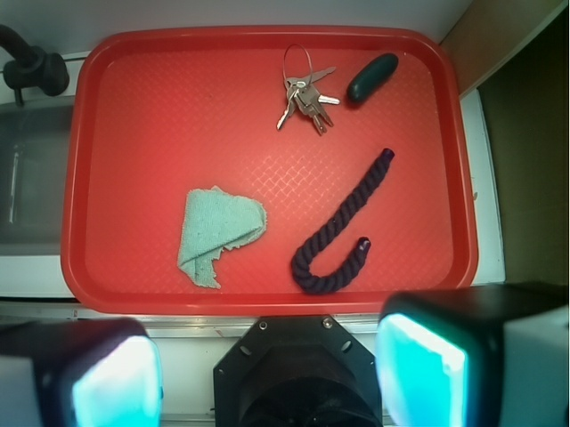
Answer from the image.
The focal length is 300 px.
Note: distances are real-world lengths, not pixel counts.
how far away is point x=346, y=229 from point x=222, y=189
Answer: They're about 14.0 cm apart.
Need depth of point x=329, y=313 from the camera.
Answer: It's roughly 29.1 cm from the lens.
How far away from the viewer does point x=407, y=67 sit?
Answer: It's about 34.0 cm away.
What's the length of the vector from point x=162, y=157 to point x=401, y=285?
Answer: Somewhere around 29.1 cm.
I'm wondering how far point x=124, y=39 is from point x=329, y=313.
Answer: 38.0 cm or so.
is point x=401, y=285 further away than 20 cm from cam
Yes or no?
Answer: Yes.
